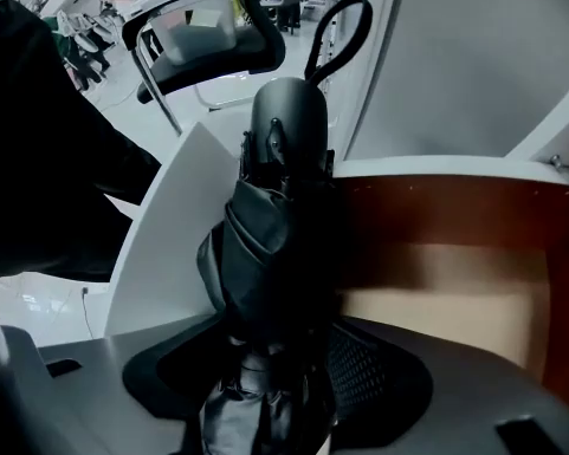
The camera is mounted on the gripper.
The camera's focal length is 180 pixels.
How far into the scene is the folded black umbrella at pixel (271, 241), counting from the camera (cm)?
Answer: Approximately 7.1 centimetres
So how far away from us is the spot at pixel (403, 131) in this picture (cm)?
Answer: Approximately 35.0 centimetres
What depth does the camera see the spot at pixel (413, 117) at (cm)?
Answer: Approximately 30.9 centimetres
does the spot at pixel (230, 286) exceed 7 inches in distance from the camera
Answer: No
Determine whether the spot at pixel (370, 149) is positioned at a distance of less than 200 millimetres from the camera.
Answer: No
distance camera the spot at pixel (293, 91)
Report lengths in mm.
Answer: Approximately 79 millimetres
